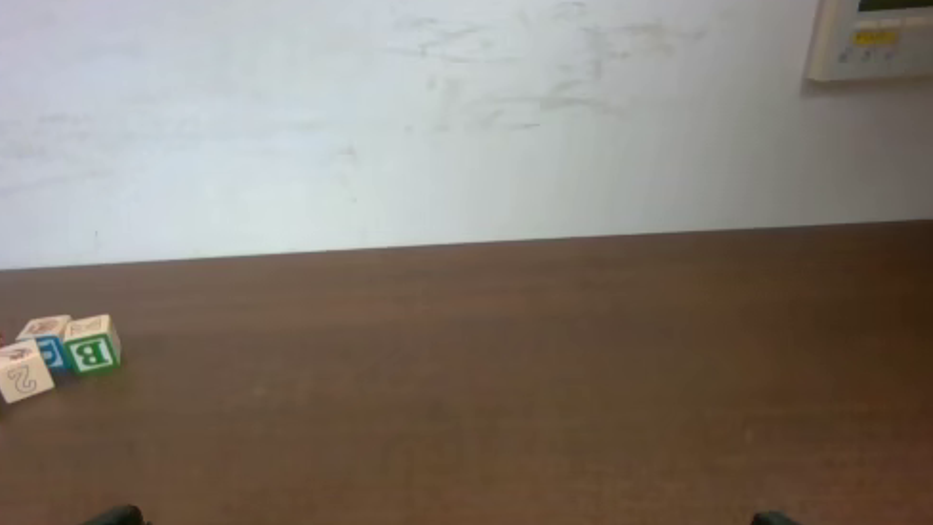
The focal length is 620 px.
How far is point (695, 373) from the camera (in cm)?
41.7
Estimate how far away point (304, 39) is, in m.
0.534
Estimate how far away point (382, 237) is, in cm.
62.9
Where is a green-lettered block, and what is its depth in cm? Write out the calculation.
Position in the image: (90, 342)
Edges: (86, 320), (98, 372)
Apparent span = √((98 - 86)² + (372 - 320)²) = 53 px
Physical span ≈ 4.0 cm
Depth = focal length · physical span / apparent span = 620 · 4.0 / 53 = 46.8 cm
